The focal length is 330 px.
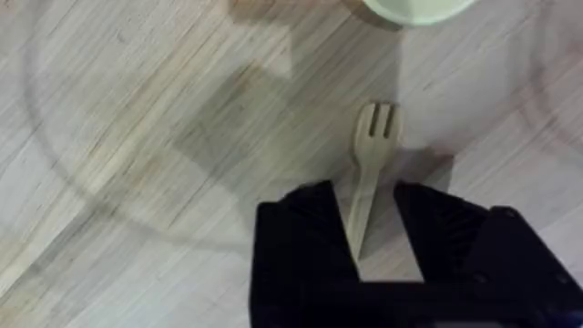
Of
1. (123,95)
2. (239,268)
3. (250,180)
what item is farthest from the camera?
(239,268)

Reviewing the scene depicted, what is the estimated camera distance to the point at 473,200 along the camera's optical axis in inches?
8.58

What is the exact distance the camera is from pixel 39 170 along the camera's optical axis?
194 mm

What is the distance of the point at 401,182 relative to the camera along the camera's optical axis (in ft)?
0.69

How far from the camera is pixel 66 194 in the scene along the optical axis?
201mm

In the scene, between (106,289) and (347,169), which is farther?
(106,289)

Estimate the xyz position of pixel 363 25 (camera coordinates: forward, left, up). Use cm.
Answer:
(17.1, -3.8, 7.3)

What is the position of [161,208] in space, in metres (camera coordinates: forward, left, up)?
(0.208, 0.080, -0.026)

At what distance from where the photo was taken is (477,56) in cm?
18.1

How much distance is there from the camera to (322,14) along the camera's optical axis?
0.552 ft

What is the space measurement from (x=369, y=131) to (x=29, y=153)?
0.640 ft

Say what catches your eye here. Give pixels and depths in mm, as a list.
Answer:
- small pale wooden fork (373, 164): 199 mm

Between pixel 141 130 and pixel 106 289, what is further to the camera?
pixel 106 289

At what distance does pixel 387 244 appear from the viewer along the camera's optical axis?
0.23 m

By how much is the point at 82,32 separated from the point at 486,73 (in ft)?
0.70

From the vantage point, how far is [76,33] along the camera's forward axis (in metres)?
0.17

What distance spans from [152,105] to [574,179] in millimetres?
266

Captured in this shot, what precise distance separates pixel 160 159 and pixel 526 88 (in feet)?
0.70
